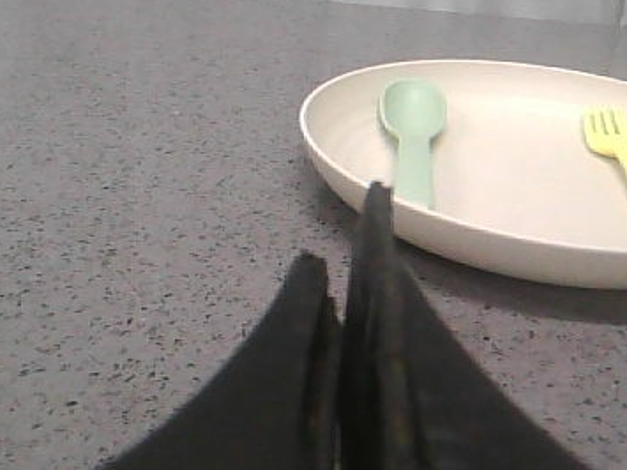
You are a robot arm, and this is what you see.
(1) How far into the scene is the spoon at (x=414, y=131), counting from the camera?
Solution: 425 millimeters
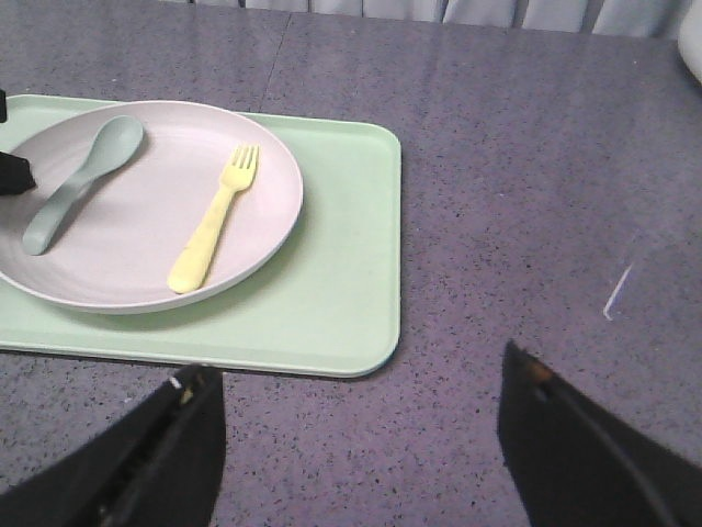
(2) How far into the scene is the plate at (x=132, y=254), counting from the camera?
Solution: 389 millimeters
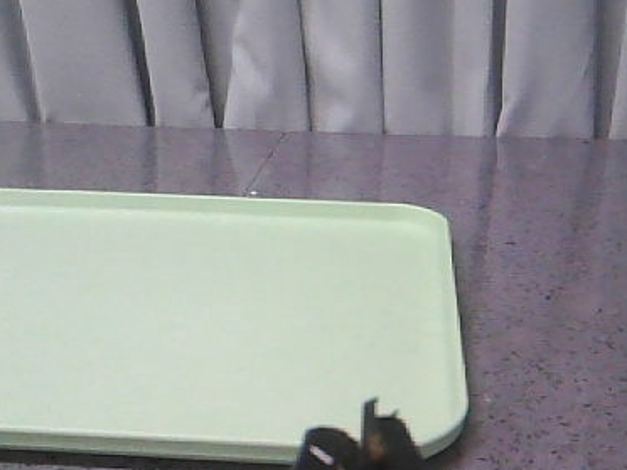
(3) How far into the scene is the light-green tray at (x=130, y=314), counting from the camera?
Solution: 391 millimeters
